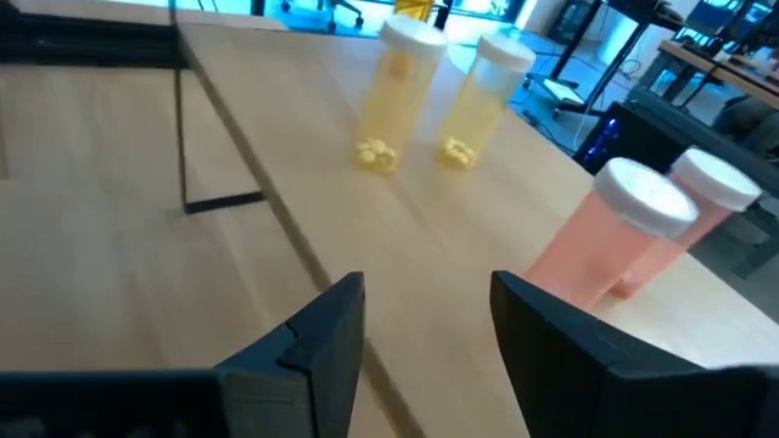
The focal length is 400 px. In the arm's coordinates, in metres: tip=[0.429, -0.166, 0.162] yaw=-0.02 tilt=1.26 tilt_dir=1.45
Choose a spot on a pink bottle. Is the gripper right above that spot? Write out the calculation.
Pink bottle: pixel (721, 189)
Where the gripper would land: (409, 334)
Offset right in the image ≈ 0.091 m
Offset up in the image ≈ 0.036 m
Image right, in the arm's axes = (cos(yaw), sin(yaw)) = (cos(-0.02), sin(-0.02)) = (1.000, -0.020)
Image up, in the arm's axes = (-sin(yaw), cos(yaw)) = (0.020, 1.000)
Move = offset right × image right + offset up × image up = 0.091 × (1.000, -0.020) + 0.036 × (0.020, 1.000) = (0.092, 0.034) m
Goal = tip + move = (0.429, -0.166) + (0.092, 0.034) = (0.521, -0.132) m
Length of the move = √(0.092² + 0.034²) = 0.098 m
Lined up (within 0.02 m)? 0.098 ≥ 0.02, so no
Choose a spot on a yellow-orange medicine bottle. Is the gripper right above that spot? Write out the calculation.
Yellow-orange medicine bottle: pixel (415, 41)
Where the gripper would land: (409, 334)
Offset right in the image ≈ -0.017 m
Offset up in the image ≈ 0.076 m
Image right, in the arm's axes = (cos(yaw), sin(yaw)) = (cos(-0.02), sin(-0.02)) = (1.000, -0.020)
Image up, in the arm's axes = (-sin(yaw), cos(yaw)) = (0.020, 1.000)
Move = offset right × image right + offset up × image up = -0.017 × (1.000, -0.020) + 0.076 × (0.020, 1.000) = (-0.015, 0.076) m
Goal = tip + move = (0.429, -0.166) + (-0.015, 0.076) = (0.414, -0.090) m
Length of the move = √((-0.015)² + 0.076²) = 0.077 m
Lined up (within 0.02 m)? 0.077 ≥ 0.02, so no
